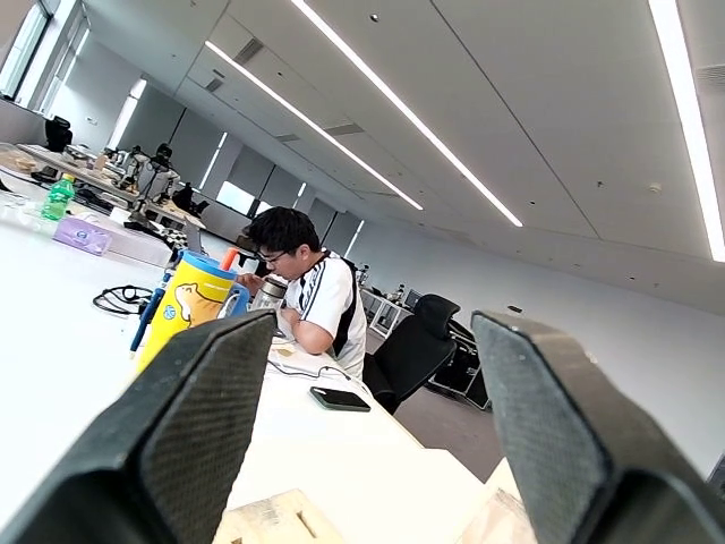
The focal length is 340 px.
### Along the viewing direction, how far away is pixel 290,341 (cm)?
It's roughly 108 cm from the lens.

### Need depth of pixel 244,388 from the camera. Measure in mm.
Depth: 81 mm.

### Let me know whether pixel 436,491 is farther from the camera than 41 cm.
Yes

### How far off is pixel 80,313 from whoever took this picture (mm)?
I'd estimate 633 mm.

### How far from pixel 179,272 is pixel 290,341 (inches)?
About 23 in apart.

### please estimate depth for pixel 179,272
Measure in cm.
52 cm.

